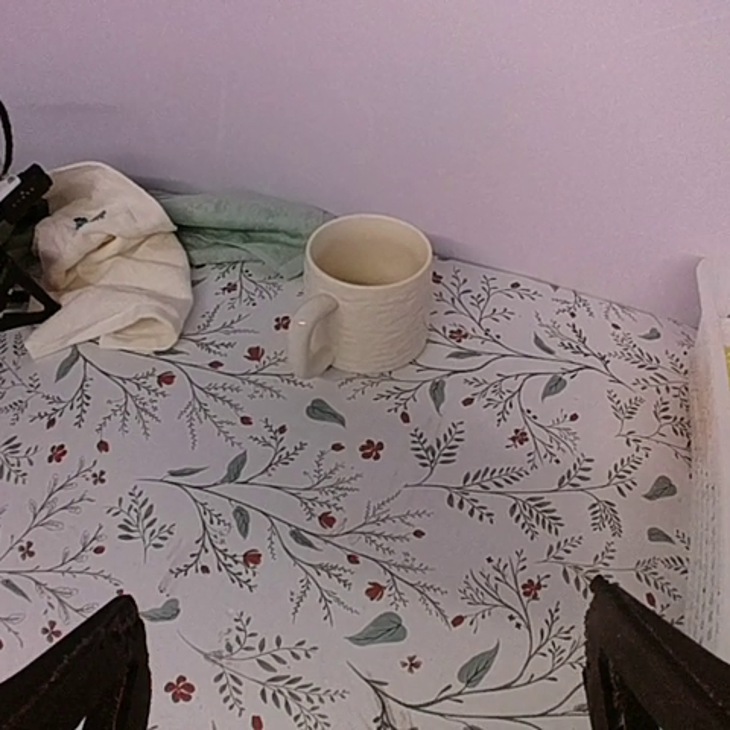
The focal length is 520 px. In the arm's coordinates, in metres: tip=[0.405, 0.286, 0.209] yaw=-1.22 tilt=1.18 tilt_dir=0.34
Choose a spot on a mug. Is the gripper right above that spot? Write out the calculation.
Mug: at (376, 323)
Where the gripper would land: (359, 704)
Gap right in the image ~ 0.014 m
Gap up in the image ~ 0.234 m
Image right, in the arm's axes = (cos(yaw), sin(yaw)) = (cos(-1.22), sin(-1.22)) = (0.344, -0.939)
Image up, in the arm's axes = (-sin(yaw), cos(yaw)) = (0.939, 0.344)
Move = gap right * image right + gap up * image up = 0.014 * (0.344, -0.939) + 0.234 * (0.939, 0.344) = (0.225, 0.067) m
New position = tip + move = (0.405, 0.286) + (0.225, 0.067) = (0.630, 0.353) m
Length of the move = sqrt(0.225**2 + 0.067**2) = 0.235 m
Lined up (within 0.02 m)? 0.235 >= 0.02, so no
